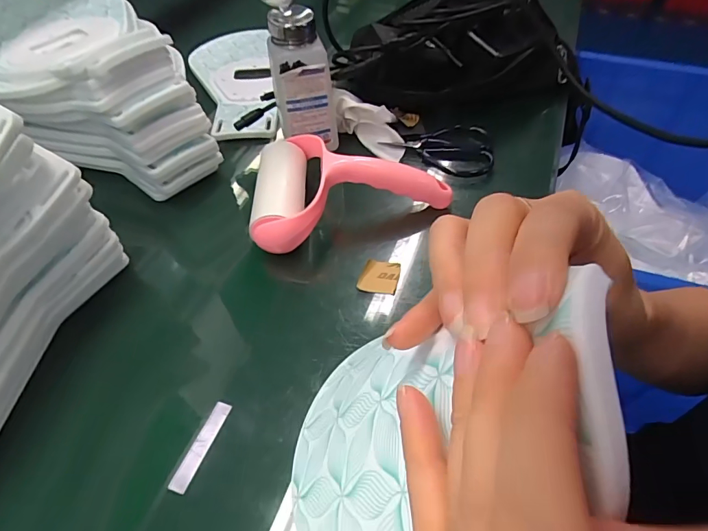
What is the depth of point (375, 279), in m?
0.342
